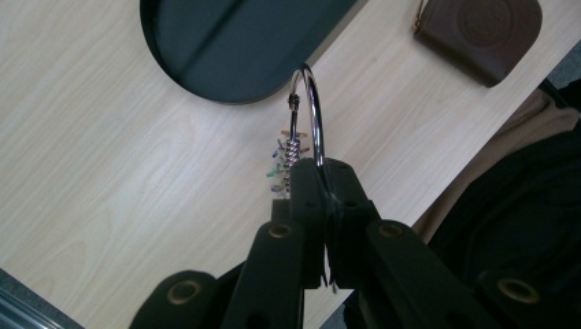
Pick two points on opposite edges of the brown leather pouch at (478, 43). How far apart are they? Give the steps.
Physical span ~ 10.0 cm
Edge pixels: (422, 43), (532, 43)
Apparent span = 532 - 422 = 110 px
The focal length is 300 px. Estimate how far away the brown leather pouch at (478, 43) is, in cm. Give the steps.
Distance = focal length * physical span / apparent span = 300 * 10.0 / 110 = 27.3 cm
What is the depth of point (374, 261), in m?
0.067
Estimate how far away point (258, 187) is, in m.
0.306
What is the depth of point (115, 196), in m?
0.297
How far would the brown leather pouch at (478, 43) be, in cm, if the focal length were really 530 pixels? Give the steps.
Distance = focal length * physical span / apparent span = 530 * 10.0 / 110 = 48.2 cm
